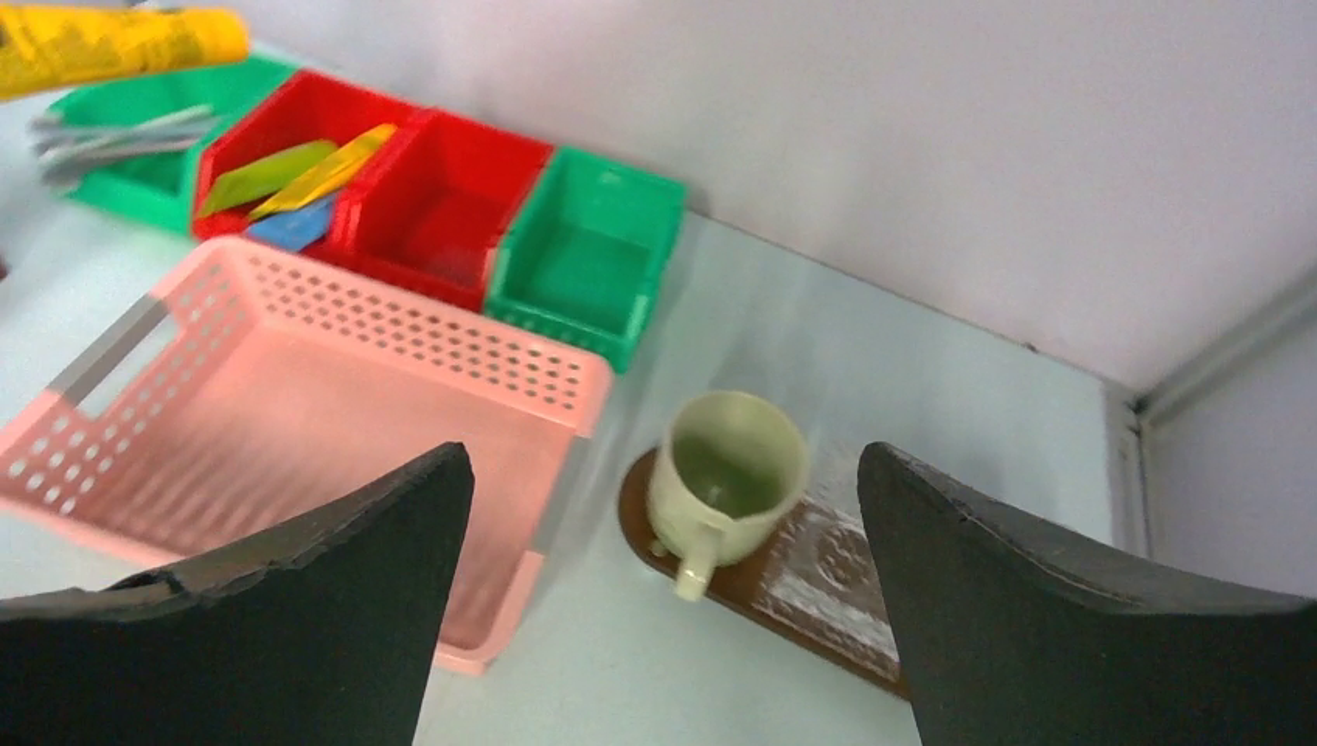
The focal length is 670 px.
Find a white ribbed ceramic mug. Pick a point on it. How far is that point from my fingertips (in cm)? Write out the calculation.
Where the fingertips would meet: pixel (661, 452), depth ≈ 14.9 cm
White ribbed ceramic mug: pixel (729, 477), depth ≈ 46.4 cm
Ahead = object depth - fingertip depth = 46.4 - 14.9 = 31.5 cm
Right of the fingertips ≈ 4.6 cm
Down from the fingertips ≈ 5.4 cm
Distance = √(ahead² + right² + down²) = √(31.5² + 4.6² + 5.4²) = 32.3 cm
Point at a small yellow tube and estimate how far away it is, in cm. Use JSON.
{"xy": [66, 45], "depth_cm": 30.9}
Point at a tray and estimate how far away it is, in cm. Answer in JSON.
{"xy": [322, 372], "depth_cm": 50.1}
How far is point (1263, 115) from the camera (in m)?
0.475
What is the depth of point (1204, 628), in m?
0.054
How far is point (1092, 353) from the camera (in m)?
0.669
